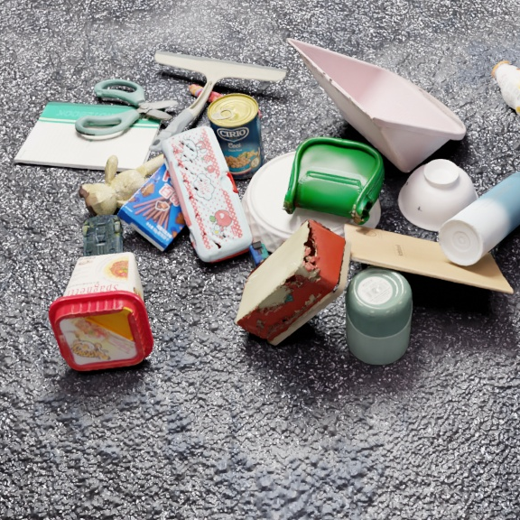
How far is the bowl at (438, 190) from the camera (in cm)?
119.7
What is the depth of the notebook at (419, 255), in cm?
107.2
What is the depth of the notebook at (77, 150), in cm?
134.7
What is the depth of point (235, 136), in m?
1.217
